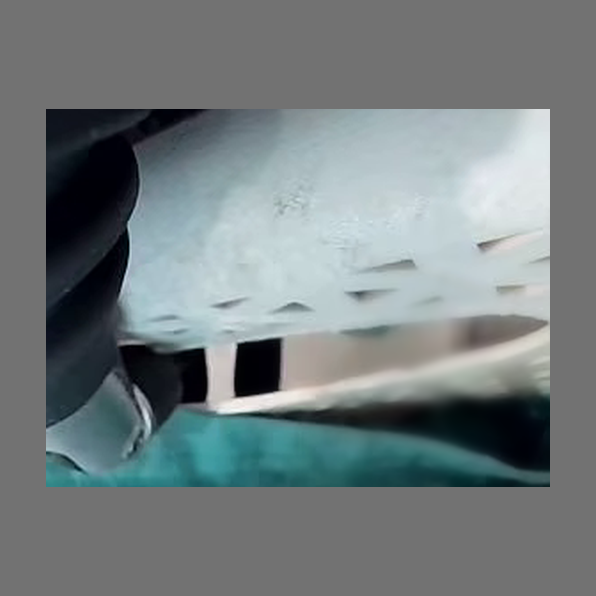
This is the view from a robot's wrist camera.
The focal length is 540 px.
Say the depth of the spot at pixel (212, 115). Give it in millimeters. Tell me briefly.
I'd say 66 mm.
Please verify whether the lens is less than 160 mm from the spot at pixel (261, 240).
Yes.
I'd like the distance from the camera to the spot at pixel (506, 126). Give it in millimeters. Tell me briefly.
Its depth is about 62 mm.
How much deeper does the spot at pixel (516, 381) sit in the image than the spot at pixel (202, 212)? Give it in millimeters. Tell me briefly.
by 90 mm
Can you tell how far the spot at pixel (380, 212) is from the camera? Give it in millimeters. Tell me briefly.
The spot at pixel (380, 212) sits about 69 mm away.
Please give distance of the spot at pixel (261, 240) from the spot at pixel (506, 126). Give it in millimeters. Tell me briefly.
It's about 31 mm.
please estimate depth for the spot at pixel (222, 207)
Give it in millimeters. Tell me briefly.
I'd estimate 72 mm.
